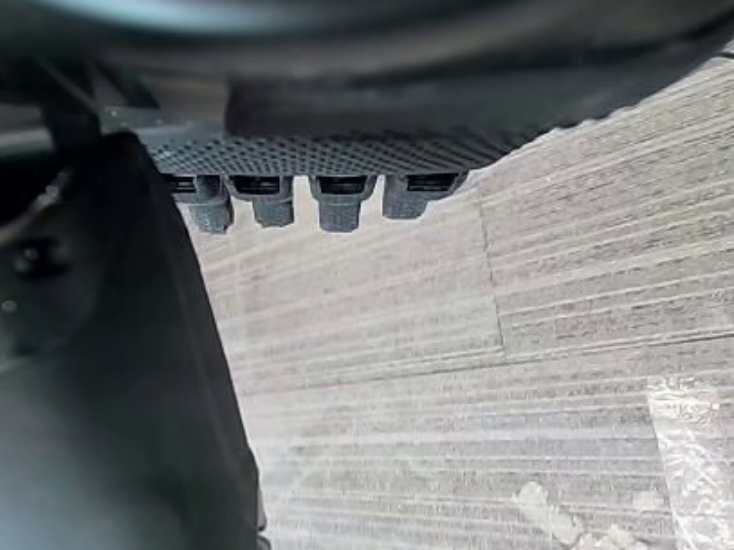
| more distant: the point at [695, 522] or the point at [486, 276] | point at [486, 276] |
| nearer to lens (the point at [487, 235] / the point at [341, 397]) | point at [487, 235] |
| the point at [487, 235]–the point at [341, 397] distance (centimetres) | 32.7 |
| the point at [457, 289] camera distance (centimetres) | 73.4 |
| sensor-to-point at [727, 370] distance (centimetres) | 56.4 |
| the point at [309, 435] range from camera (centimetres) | 86.8 |
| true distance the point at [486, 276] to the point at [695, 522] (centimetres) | 33.5 |
